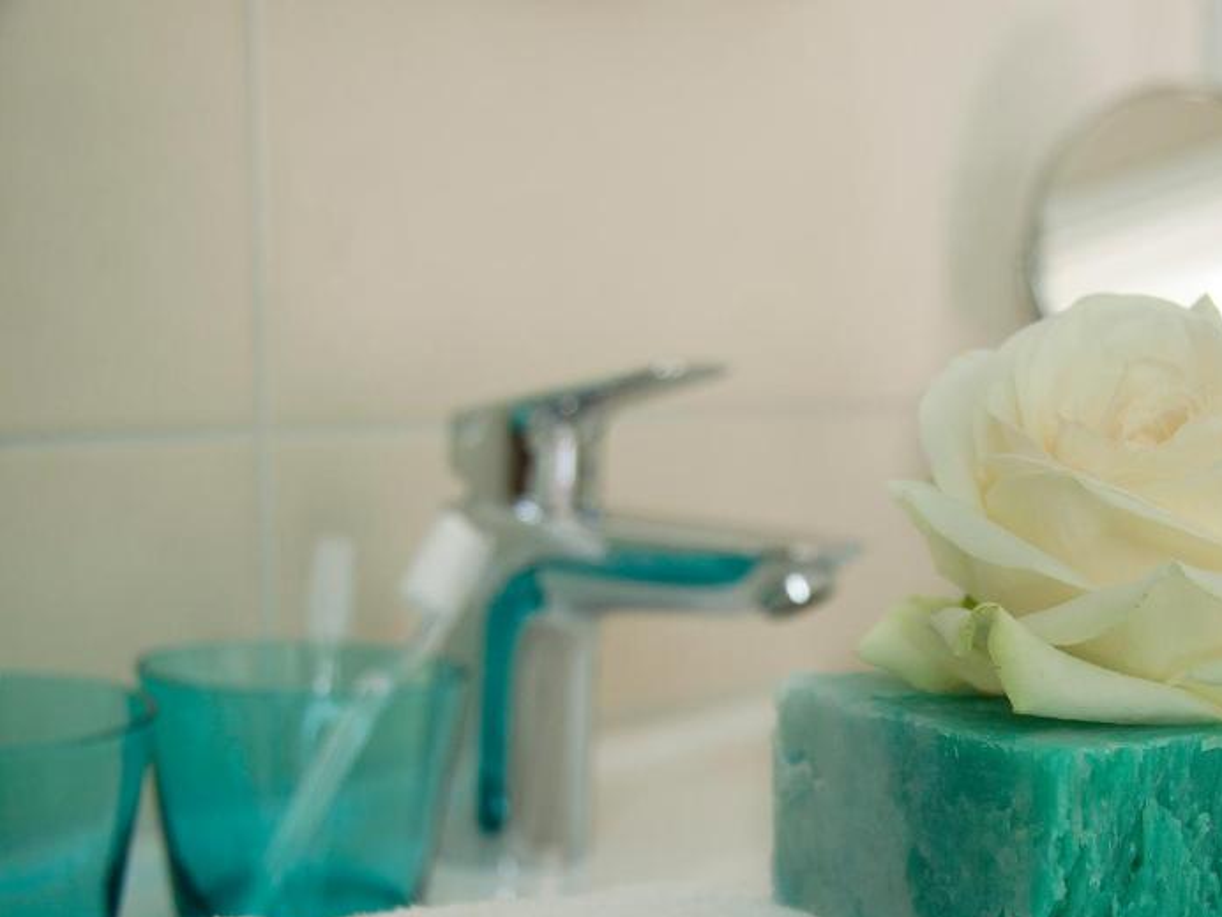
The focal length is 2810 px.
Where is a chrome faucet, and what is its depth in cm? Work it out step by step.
Location: (565, 605)
Opposite edges: (500, 887), (648, 366)
Size in the image = sqrt((648 - 500)^2 + (887 - 366)^2) = 542 px
Real size: about 15.8 cm
Depth = focal length * real size / size in the image = 2810 * 15.8 / 542 = 81.9 cm
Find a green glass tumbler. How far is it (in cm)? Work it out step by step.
Location: (265, 762)
Opposite edges: (156, 748), (442, 806)
Size in the image = sqrt((442 - 156)^2 + (806 - 748)^2) = 292 px
Real size: about 7.4 cm
Depth = focal length * real size / size in the image = 2810 * 7.4 / 292 = 71.2 cm
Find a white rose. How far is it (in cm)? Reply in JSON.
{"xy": [1175, 525], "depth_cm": 52.5}
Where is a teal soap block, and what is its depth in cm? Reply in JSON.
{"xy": [1035, 841], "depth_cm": 51.4}
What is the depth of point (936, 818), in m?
0.53
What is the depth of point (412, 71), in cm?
86.4
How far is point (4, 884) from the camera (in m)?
0.61
